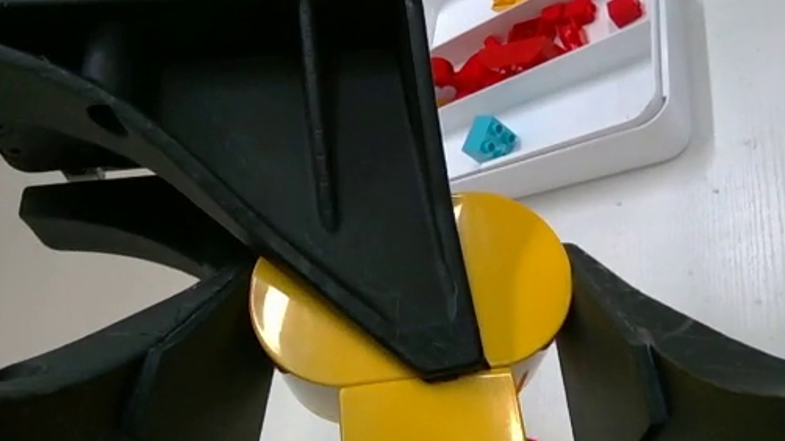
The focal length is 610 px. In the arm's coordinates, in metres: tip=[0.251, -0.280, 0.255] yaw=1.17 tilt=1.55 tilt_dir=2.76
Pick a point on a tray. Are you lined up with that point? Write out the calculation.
Tray: at (670, 41)
Going straight down, the gripper lands at: (415, 256)
Gap right in the picture ≈ 0.031 m
Gap up in the picture ≈ 0.234 m
Picture right, in the arm's axes = (cos(yaw), sin(yaw)) = (cos(1.17), sin(1.17)) = (0.390, 0.921)
Picture up, in the arm's axes = (-sin(yaw), cos(yaw)) = (-0.921, 0.390)
Move = gap right × picture right + gap up × picture up = 0.031 × (0.390, 0.921) + 0.234 × (-0.921, 0.390) = (-0.203, 0.120) m
Target = tip + move = (0.251, -0.280) + (-0.203, 0.120) = (0.048, -0.160) m
Length of the move = √((-0.203)² + 0.120²) = 0.236 m
Lined up (within 0.02 m)? 0.236 ≥ 0.02, so no
